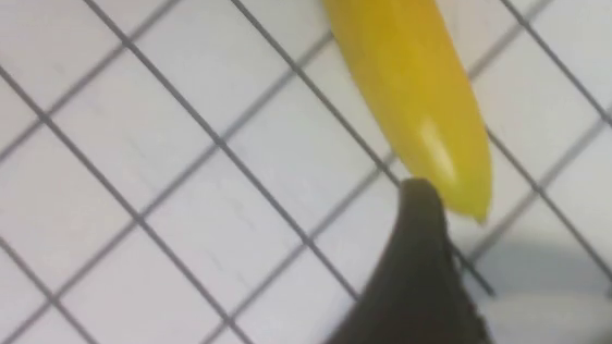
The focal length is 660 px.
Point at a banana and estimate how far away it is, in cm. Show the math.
Position in the image: (388, 27)
Endpoints: (338, 42), (439, 12)
Size in pixels = sqrt((439 - 338)^2 + (42 - 12)^2) = 105 px
Real size ≈ 3.7 cm
Distance from the camera = focal length * real size / size in pixels = 660 * 3.7 / 105 = 23.3 cm
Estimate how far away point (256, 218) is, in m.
0.249
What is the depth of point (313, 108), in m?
0.253
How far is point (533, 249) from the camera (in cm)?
26.2
